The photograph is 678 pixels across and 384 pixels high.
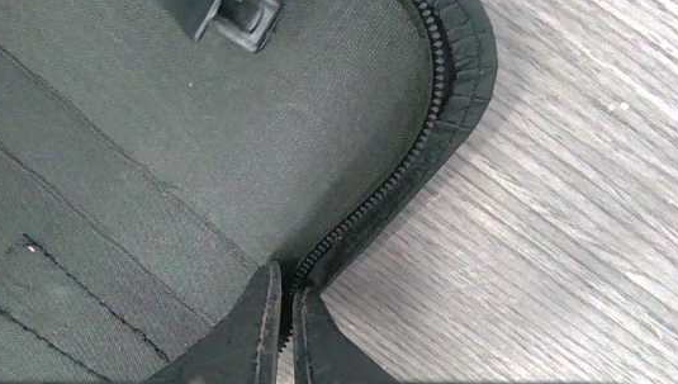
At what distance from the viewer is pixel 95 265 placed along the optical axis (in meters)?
0.151

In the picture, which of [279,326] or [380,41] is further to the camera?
[380,41]

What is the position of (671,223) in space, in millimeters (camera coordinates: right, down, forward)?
(82, 8, 140)

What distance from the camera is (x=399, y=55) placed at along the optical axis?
13.8cm

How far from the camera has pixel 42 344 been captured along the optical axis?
0.155m

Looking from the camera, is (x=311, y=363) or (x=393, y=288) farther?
(x=393, y=288)

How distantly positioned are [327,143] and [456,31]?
0.041 metres

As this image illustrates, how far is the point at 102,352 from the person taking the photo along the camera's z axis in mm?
154

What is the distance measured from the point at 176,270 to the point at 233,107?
48mm

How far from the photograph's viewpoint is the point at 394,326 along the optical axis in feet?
0.493

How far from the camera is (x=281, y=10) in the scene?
0.140 metres

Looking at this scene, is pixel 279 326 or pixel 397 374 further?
pixel 397 374

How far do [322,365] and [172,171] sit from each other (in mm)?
81

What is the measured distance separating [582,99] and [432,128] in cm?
3.7

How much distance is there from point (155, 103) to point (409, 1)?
0.229 ft

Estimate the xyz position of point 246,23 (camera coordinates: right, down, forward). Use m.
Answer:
(-0.023, -0.042, 0.138)

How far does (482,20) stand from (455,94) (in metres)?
0.018

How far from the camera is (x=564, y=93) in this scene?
14.0 centimetres

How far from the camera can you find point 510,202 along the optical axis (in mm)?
144

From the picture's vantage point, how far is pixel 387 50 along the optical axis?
0.454 feet

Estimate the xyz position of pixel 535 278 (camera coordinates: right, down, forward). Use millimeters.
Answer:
(51, 23, 145)
